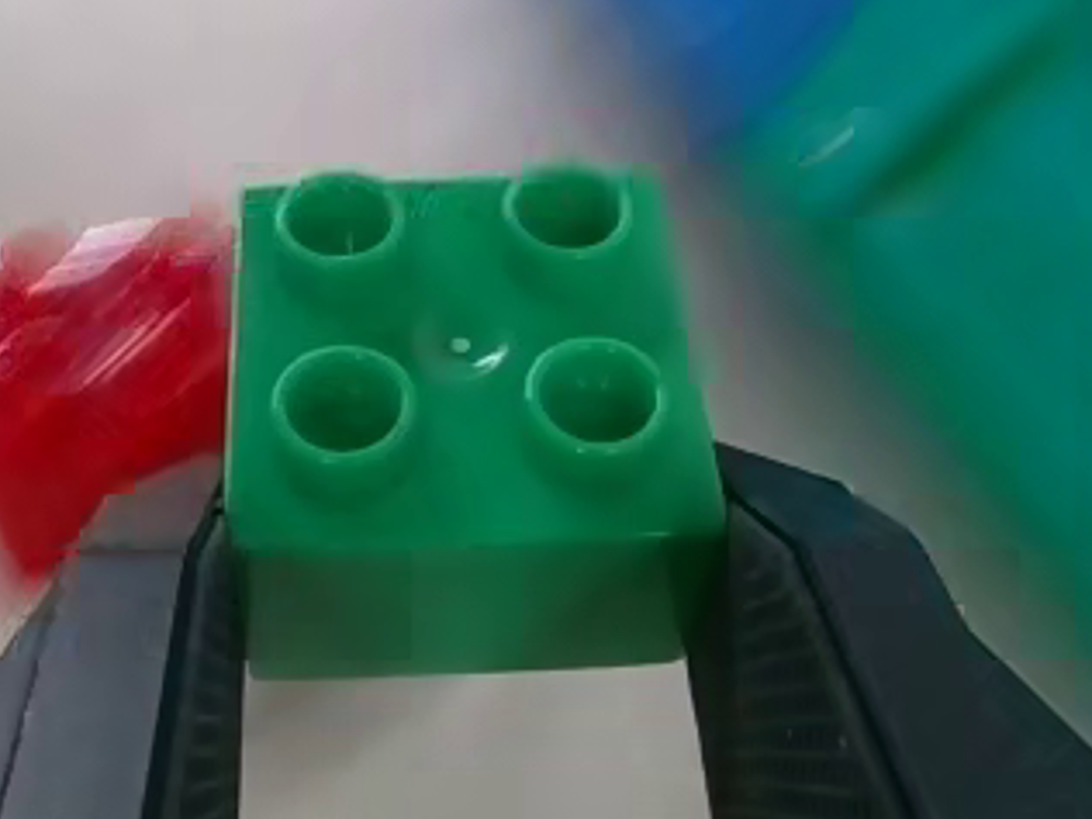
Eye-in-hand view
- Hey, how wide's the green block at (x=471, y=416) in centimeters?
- roughly 3.1 centimetres
